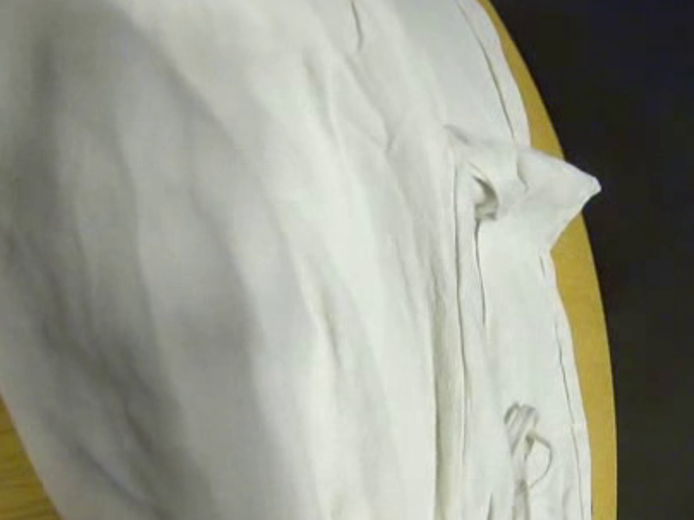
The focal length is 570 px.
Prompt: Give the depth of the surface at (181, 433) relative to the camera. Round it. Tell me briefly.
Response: Measured from the camera, the surface at (181, 433) is 11 centimetres away.

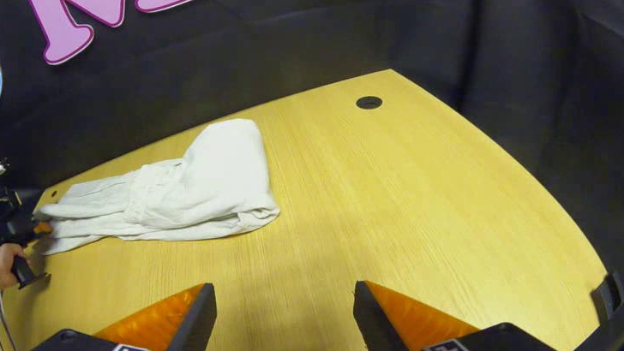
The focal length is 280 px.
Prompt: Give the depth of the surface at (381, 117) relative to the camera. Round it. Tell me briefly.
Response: Measured from the camera, the surface at (381, 117) is 53 centimetres away.

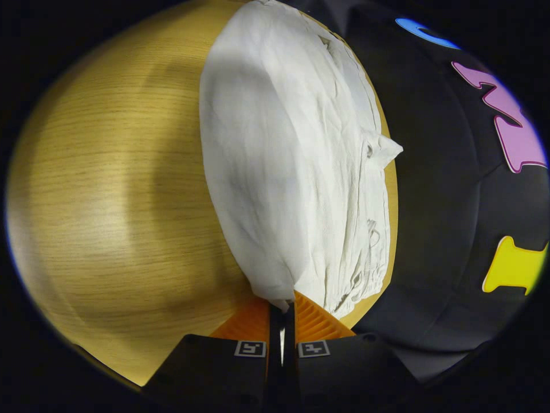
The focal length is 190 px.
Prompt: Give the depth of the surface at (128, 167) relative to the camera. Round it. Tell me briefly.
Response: Measured from the camera, the surface at (128, 167) is 7 centimetres away.

